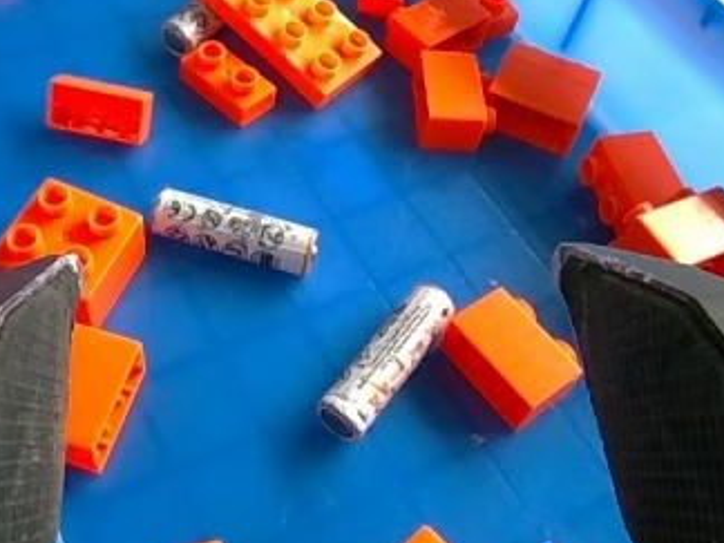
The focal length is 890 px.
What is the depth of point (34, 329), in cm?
8.4
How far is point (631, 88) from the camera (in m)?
0.255
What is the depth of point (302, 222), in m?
0.247
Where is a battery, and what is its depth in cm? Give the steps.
Location: (412, 331)
Edges: (331, 430), (444, 294)
Apparent size = √((444 − 331)² + (430 − 294)²) = 177 px
Physical size ≈ 4.5 cm
Distance = focal length × physical size ÷ apparent size = 890 × 4.5 ÷ 177 = 22.6 cm
